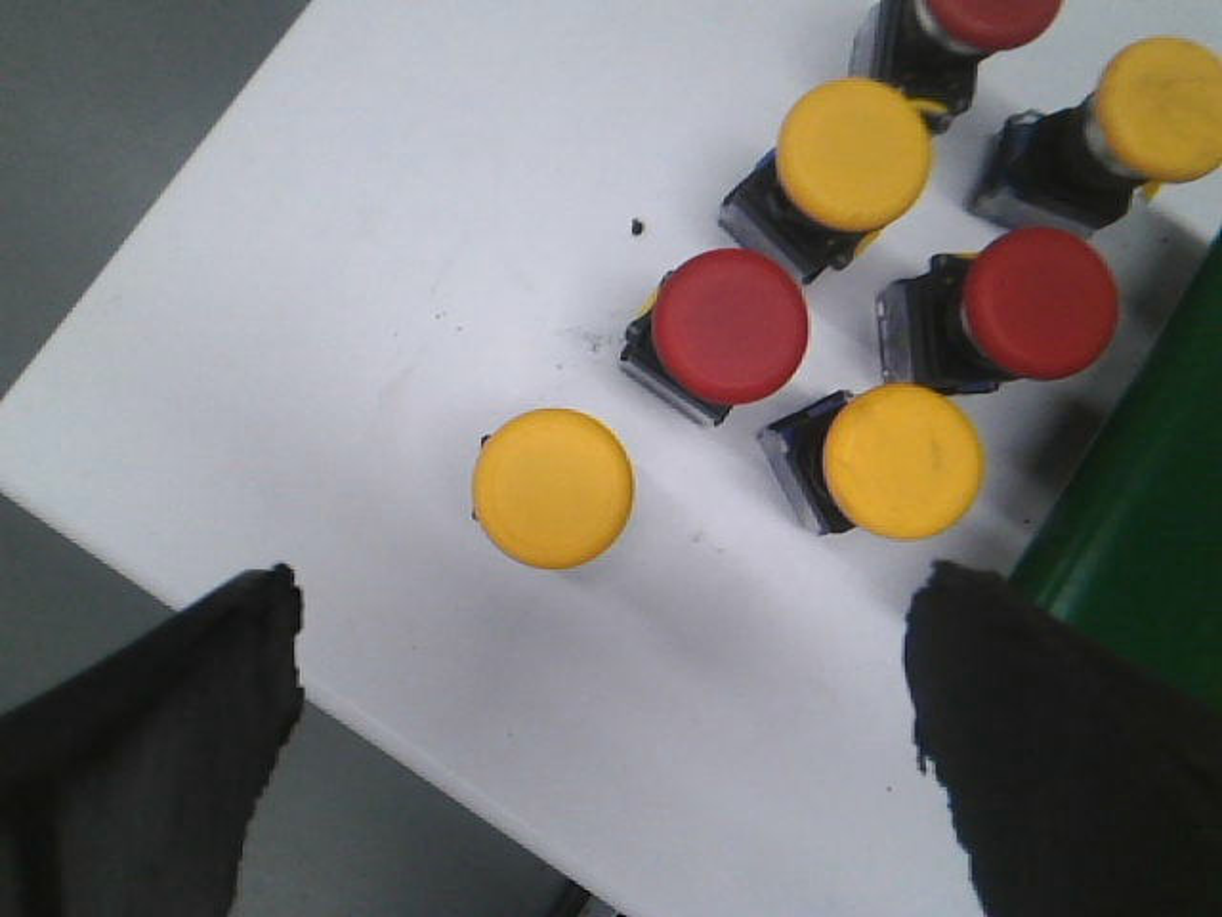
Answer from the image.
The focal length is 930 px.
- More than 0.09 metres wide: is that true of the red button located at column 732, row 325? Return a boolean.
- false
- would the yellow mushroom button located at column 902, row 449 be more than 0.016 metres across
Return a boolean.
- true
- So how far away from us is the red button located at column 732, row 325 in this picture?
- 0.224 metres
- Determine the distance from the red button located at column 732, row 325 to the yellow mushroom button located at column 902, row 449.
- 0.051 metres
